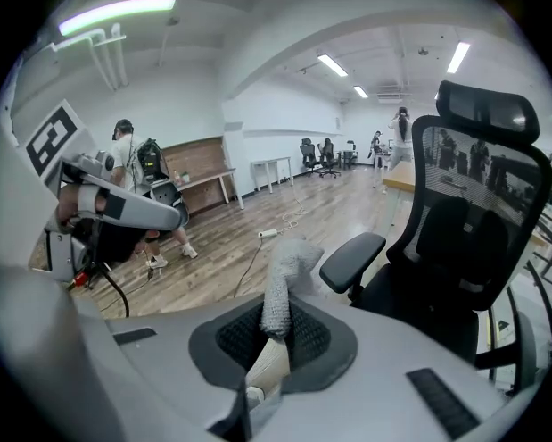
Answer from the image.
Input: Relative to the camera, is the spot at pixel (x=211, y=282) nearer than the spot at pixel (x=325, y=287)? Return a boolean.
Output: false
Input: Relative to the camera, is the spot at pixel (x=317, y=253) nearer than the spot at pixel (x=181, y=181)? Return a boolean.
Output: true
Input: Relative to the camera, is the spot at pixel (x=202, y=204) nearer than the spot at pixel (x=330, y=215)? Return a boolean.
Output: false
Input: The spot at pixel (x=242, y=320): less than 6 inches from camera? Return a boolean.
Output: true
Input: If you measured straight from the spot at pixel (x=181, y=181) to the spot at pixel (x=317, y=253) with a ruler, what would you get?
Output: approx. 89.1 inches
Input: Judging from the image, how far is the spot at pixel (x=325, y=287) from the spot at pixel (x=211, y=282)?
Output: approx. 36.9 inches
